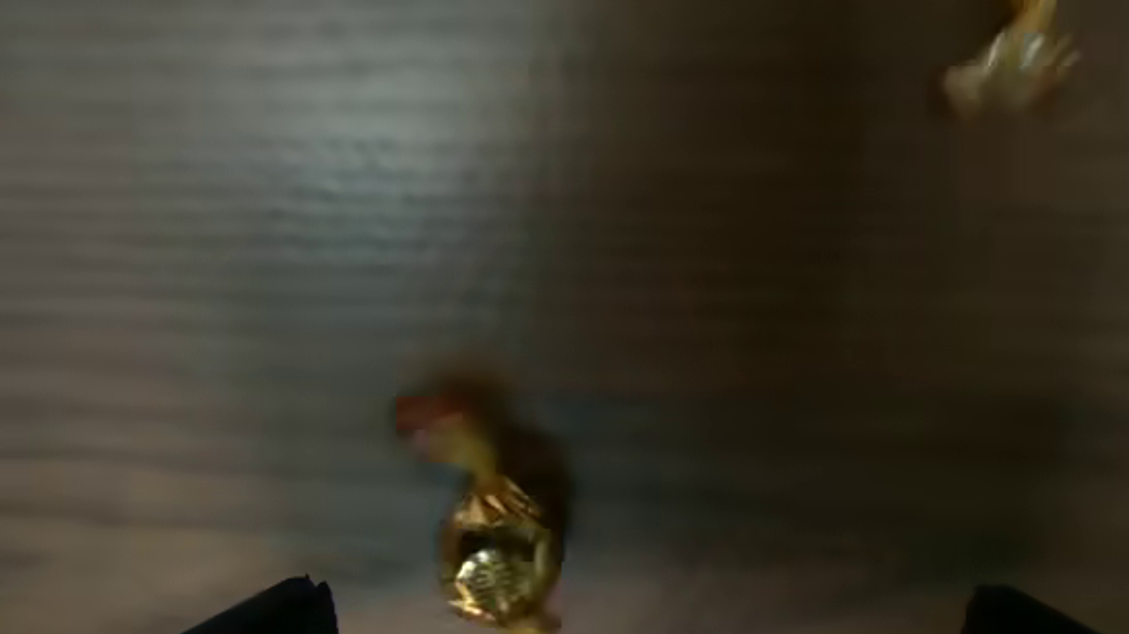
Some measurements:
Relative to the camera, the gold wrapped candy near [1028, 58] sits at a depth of 10.0 cm.
